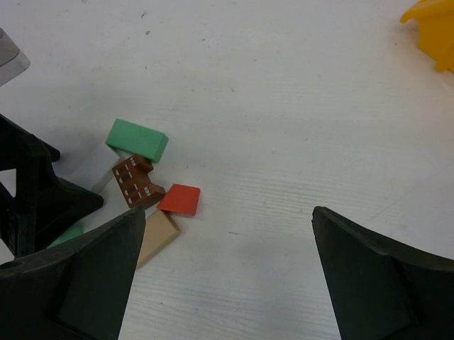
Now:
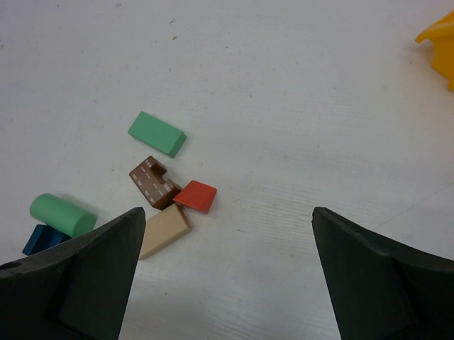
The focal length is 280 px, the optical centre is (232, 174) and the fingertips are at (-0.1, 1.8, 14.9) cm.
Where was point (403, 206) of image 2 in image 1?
[396, 196]
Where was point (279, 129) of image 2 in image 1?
[265, 124]
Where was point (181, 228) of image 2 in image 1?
[171, 232]
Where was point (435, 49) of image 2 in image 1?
[421, 28]
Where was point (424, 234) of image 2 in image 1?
[418, 223]
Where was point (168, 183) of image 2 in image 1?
[149, 187]
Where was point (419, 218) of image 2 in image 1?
[412, 207]
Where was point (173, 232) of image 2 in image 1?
[163, 238]
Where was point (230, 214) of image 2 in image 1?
[221, 216]
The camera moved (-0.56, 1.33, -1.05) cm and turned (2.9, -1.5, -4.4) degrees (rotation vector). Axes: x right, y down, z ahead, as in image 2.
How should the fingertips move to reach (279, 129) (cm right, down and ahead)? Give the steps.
Match in image 1: (265, 124)
Lens distortion: small
With the camera's turn undone = (265, 124) rotated by (-2.9, 1.5, 4.4) degrees = (275, 141)
Parallax in y = 141 - 129 = 12 px
Pixels from centre = 141 - 174 = -33 px
Depth = (focal length * move down - pixels from centre * move ahead) / parallax = (280 * 1.33 - (-33) * (-1.05)) / 12 = (372.4 - 34.65) / 12 = 337.75 / 12 = 28.1 cm
Right of the camera = (x - centre x) * depth / focal length = (279 - 232) * 28.1 / 280 = 4.7 cm
Down from the camera = (y - centre y) * depth / focal length = (129 - 174) * 28.1 / 280 = -4.5 cm
Offset = (right, down, depth) - fingertips = (4.7, -4.5, 28.1) - (-0.1, 1.8, 14.9) = (4.8, -6.3, 13.2) cm
Would closing now pinch that exact spot? no
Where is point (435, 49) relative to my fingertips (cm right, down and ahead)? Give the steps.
Match in image 1: (421, 28)
Lens distortion: small
With the camera's turn undone = (421, 28) rotated by (-2.9, 1.5, 4.4) degrees = (437, 58)
Parallax in y = 58 - 49 = 9 px, too small to triangulate
Depth ~ 26.0 cm
Right of the camera ~ 19.2 cm
Down from the camera ~ -11.8 cm
Offset = (right, down, depth) - fingertips = (19.2, -11.8, 26.0) - (-0.1, 1.8, 14.9) = (19.3, -13.6, 11.1) cm
Would closing now pinch that exact spot? no
